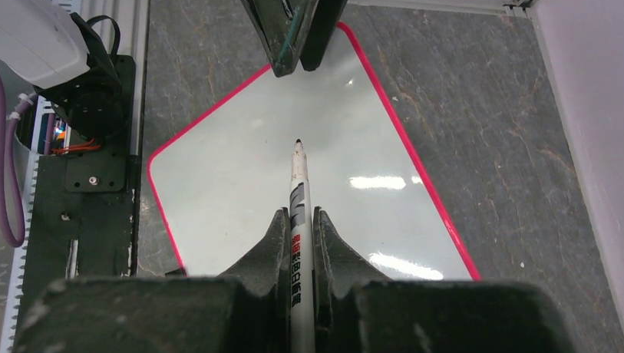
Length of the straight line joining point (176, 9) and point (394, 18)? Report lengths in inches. about 14.4 in
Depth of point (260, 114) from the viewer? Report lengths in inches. about 13.3 in
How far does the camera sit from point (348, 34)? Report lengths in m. about 0.297 m
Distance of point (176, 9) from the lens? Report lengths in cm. about 51.3 cm
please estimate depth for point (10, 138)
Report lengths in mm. about 405 mm
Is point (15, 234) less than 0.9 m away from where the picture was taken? yes
